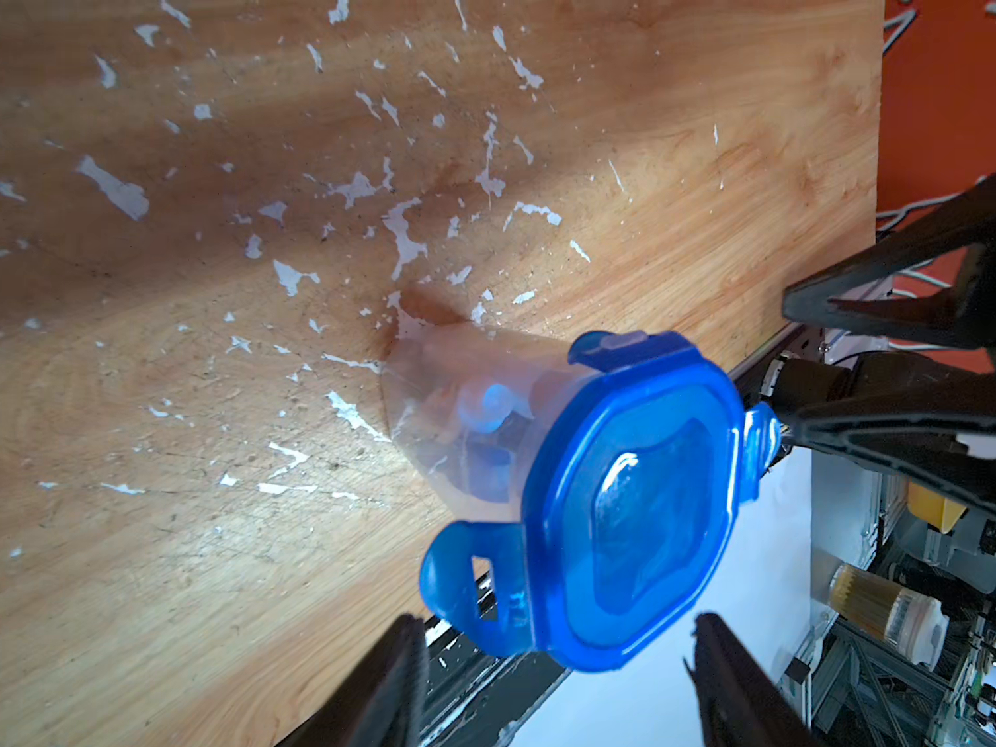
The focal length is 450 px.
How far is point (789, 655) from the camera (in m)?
0.651
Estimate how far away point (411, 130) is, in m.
0.200
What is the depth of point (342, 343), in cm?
20.0
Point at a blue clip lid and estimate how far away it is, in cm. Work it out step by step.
Location: (655, 453)
Edge pixels: (504, 655), (711, 363)
Span in the image = sqrt((711 - 504)**2 + (655 - 363)**2) = 358 px
Real span ~ 8.4 cm
Distance from the camera = focal length * real span / span in the image = 450 * 8.4 / 358 = 10.6 cm
